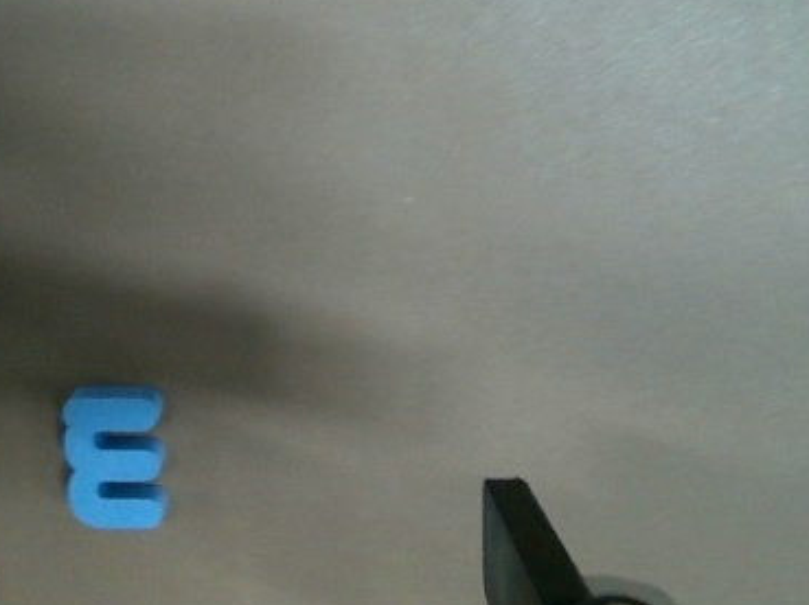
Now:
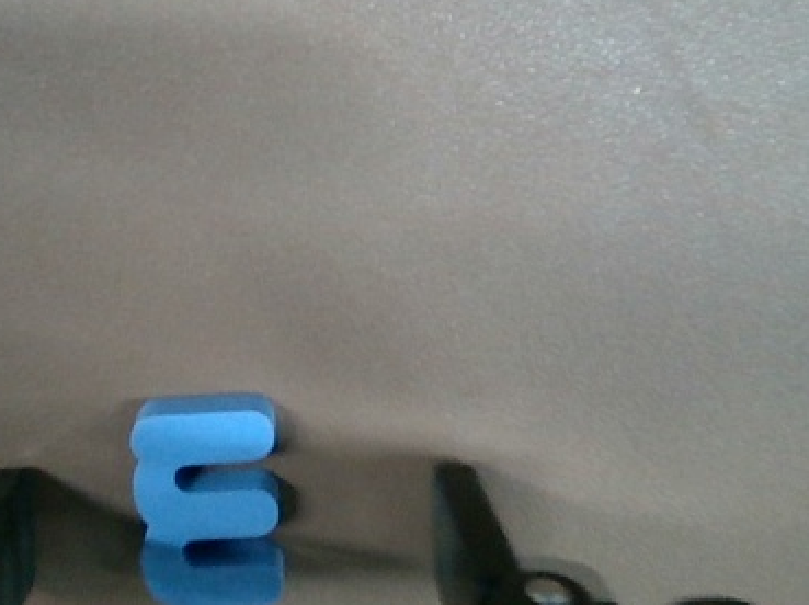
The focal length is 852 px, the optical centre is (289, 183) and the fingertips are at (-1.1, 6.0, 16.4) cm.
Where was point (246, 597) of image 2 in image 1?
[138, 521]
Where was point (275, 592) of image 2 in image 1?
[158, 519]
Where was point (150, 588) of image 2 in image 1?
[75, 512]
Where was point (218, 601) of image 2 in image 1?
[119, 523]
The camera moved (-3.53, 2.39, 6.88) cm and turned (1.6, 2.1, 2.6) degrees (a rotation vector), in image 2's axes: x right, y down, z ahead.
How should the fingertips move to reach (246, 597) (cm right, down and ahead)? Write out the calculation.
In image 1: (138, 521)
Lens distortion: small
Without the rotation = (138, 521) rotated by (-1.6, -2.1, -2.6) degrees = (120, 559)
Shift in x = 120 - 246 = -126 px
Pixels from centre = 120 - 289 = -169 px
Depth = (focal length · move right - pixels from centre · move ahead) / shift = (852 · (-3.53) - (-169) · 6.88) / (-126) = (-3007.56 - (-1162.72)) / (-126) = -1844.84 / (-126) = 14.6 cm
Right of the camera = (x - centre x) · depth / focal length = (246 - 289) · 14.6 / 852 = -0.7 cm
Down from the camera = (y - centre y) · depth / focal length = (597 - 183) · 14.6 / 852 = 7.1 cm
From the fingertips = (right, down, depth) - fingertips = (-0.7, 7.1, 14.6) - (-1.1, 6.0, 16.4) = (0.4, 1.1, -1.8) cm
Is that point where the fingertips would close? maybe
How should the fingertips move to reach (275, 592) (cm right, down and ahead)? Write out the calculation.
In image 1: (158, 519)
Lens distortion: small
Without the rotation = (158, 519) rotated by (-1.6, -2.1, -2.6) degrees = (140, 555)
Shift in x = 140 - 275 = -135 px
Pixels from centre = 140 - 289 = -149 px
Depth = (focal length · move right - pixels from centre · move ahead) / shift = (852 · (-3.53) - (-149) · 6.88) / (-135) = (-3007.56 - (-1025.12)) / (-135) = -1982.44 / (-135) = 14.7 cm
Right of the camera = (x - centre x) · depth / focal length = (275 - 289) · 14.7 / 852 = -0.2 cm
Down from the camera = (y - centre y) · depth / focal length = (592 - 183) · 14.7 / 852 = 7.1 cm
From the fingertips = (right, down, depth) - fingertips = (-0.2, 7.1, 14.7) - (-1.1, 6.0, 16.4) = (0.9, 1.1, -1.7) cm
Is that point where the fingertips would close? yes
